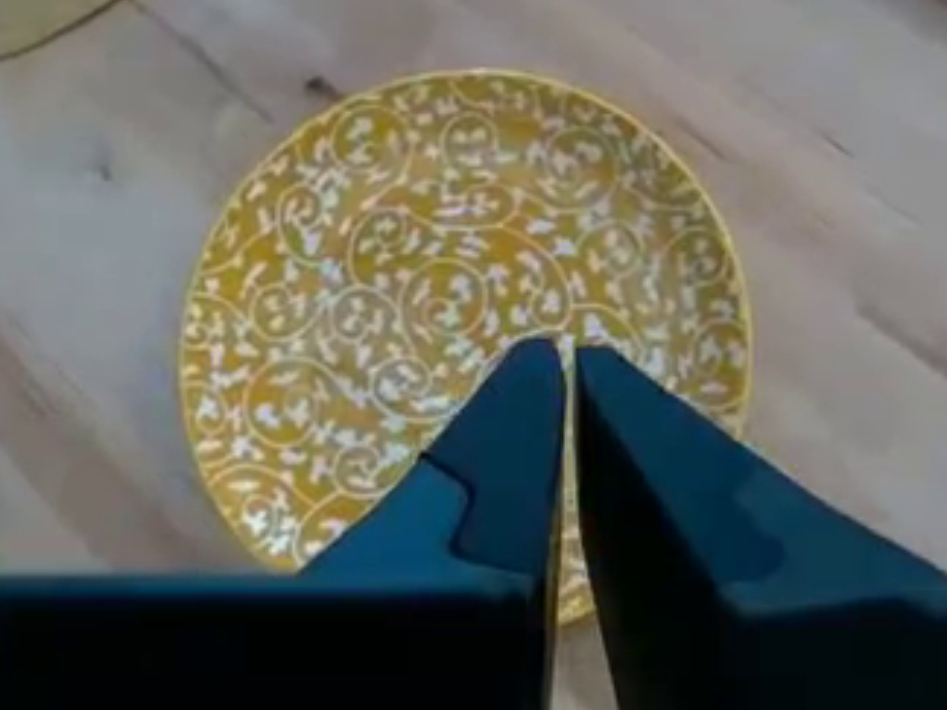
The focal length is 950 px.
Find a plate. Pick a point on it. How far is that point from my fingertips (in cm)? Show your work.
Where the fingertips would meet: pixel (573, 385), depth ≈ 10.9 cm
Plate: pixel (469, 217), depth ≈ 38.3 cm
Ahead = object depth - fingertip depth = 38.3 - 10.9 = 27.4 cm
Right of the fingertips ≈ -1.5 cm
Down from the fingertips ≈ -2.1 cm
Total distance = sqrt(ahead^2 + right^2 + down^2) = sqrt(27.4^2 + (-1.5)^2 + (-2.1)^2) = 27.5 cm
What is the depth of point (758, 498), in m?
0.068
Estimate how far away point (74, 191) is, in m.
0.418
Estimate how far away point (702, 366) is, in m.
0.347
